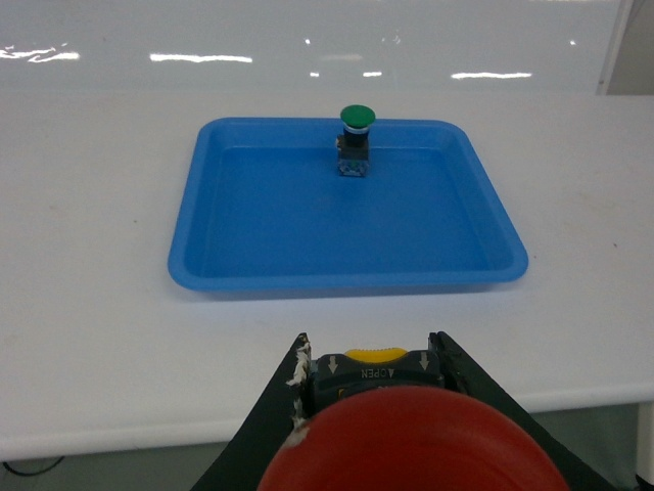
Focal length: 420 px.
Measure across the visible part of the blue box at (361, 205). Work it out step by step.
True span ≈ 32.3 cm
Edges: (181, 205), (502, 205)
Span in pixels = 502 − 181 = 321 px
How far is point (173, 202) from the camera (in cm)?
44.7
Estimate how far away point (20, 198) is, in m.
0.439
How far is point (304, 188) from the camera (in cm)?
46.9
